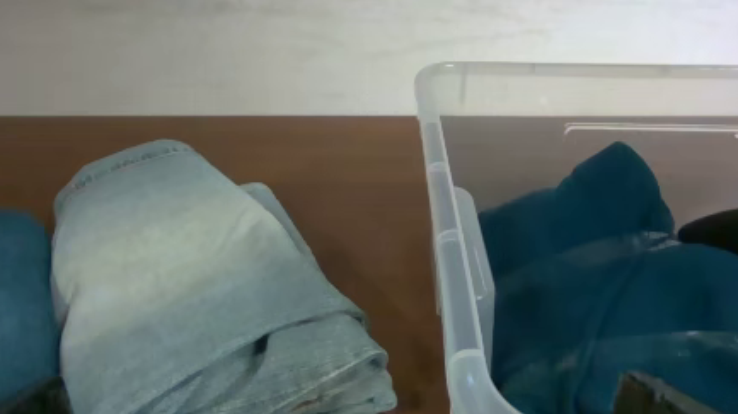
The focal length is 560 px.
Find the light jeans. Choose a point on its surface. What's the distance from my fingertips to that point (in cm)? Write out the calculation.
Where the fingertips would meet: at (341, 403), depth ≈ 9.5 cm
Light jeans: at (225, 360), depth ≈ 26.0 cm
Forward = object depth − fingertip depth = 26.0 − 9.5 = 16.5 cm
Right of the fingertips ≈ -5.6 cm
Down from the fingertips ≈ 3.8 cm
Distance = √(forward² + right² + down²) = √(16.5² + (-5.6)² + 3.8²) = 17.8 cm
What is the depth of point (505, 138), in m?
0.36
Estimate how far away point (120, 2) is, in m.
0.57
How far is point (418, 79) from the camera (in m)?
0.34
